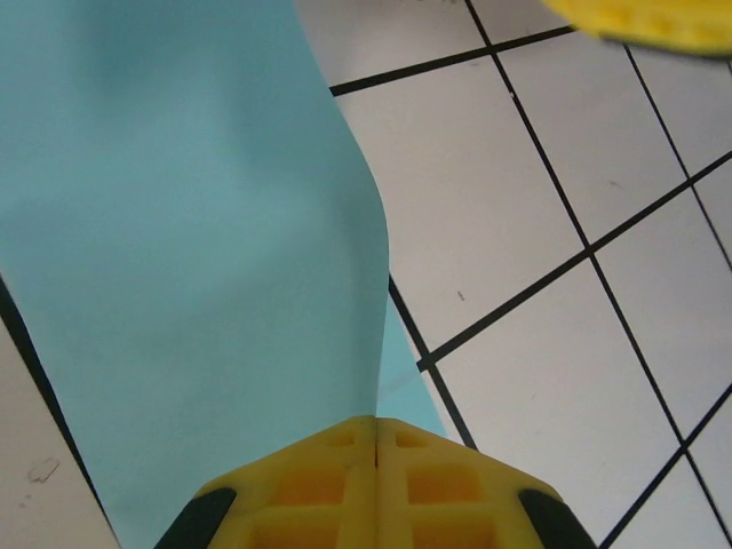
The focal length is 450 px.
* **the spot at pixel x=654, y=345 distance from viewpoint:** 21.0 centimetres
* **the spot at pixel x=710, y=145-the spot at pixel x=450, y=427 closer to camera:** the spot at pixel x=450, y=427
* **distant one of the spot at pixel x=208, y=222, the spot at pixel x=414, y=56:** the spot at pixel x=414, y=56
